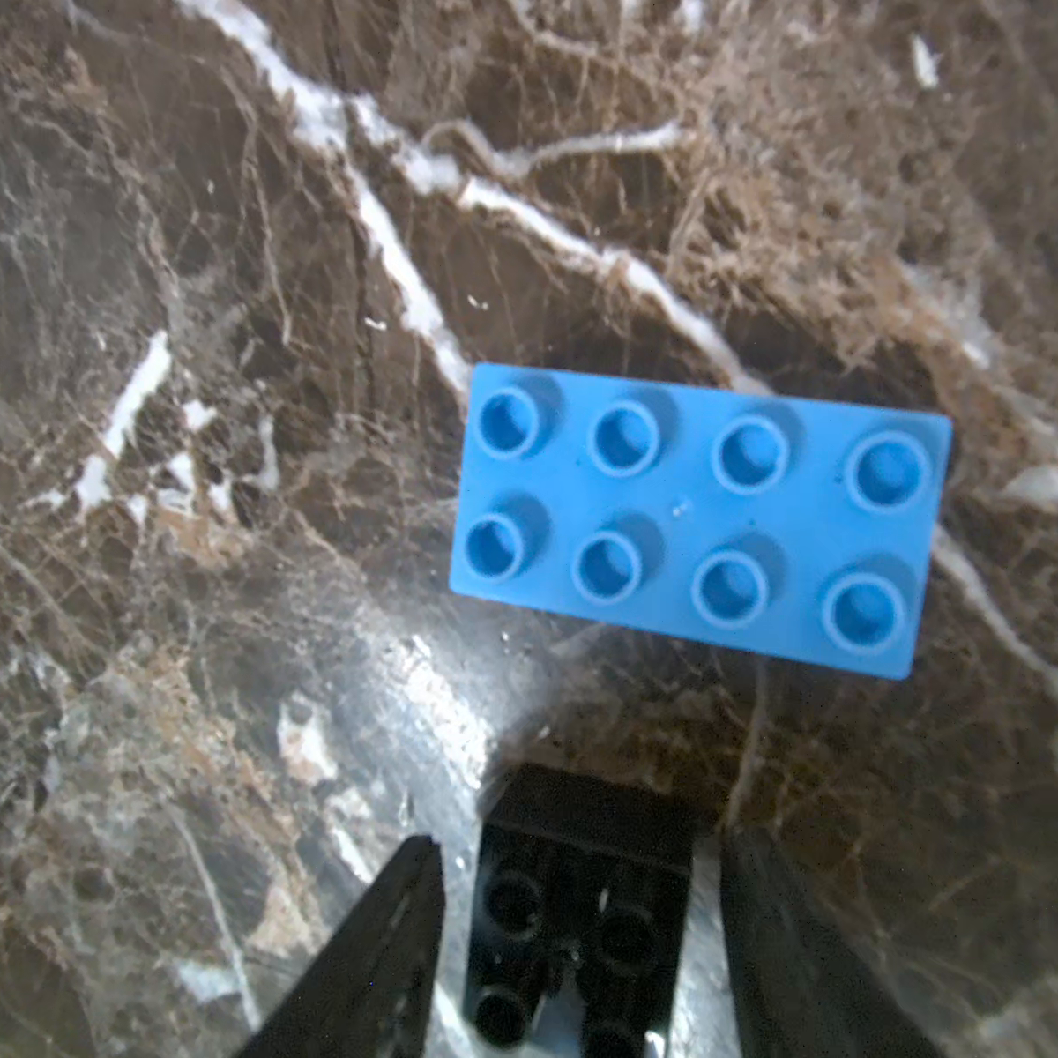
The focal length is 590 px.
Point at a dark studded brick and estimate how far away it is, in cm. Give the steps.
Position in the image: (584, 898)
Edges: (477, 903), (685, 927)
Apparent size = √((685 - 477)² + (927 - 903)²) = 209 px
True size ≈ 3.0 cm
Distance from the camera = focal length × true size / apparent size = 590 × 3.0 / 209 = 8.5 cm
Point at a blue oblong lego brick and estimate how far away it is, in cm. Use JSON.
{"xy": [698, 522], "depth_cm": 8.0}
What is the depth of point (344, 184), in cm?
10.9
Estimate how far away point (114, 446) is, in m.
0.122
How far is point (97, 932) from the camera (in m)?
0.130
